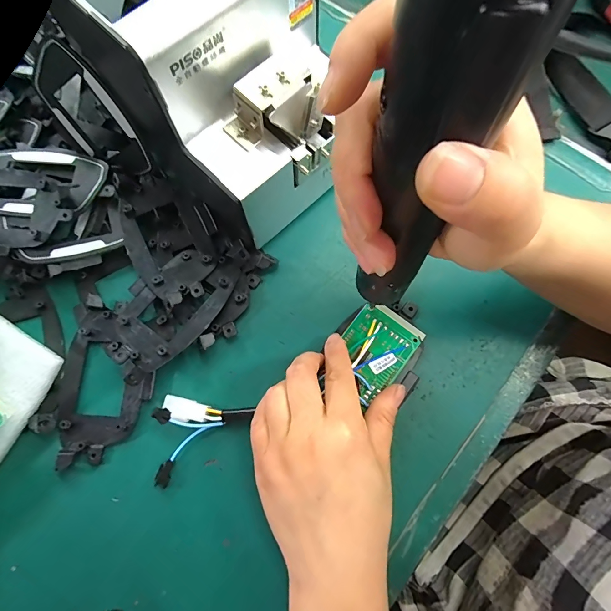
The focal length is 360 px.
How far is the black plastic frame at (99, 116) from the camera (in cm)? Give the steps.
Opposite edges: (43, 43), (142, 175)
Real size ≈ 13.1 cm
Size in the image = √((142 - 43)² + (175 - 43)²) = 165 px
Distance = focal length × real size / size in the image = 360 × 13.1 / 165 = 28.6 cm
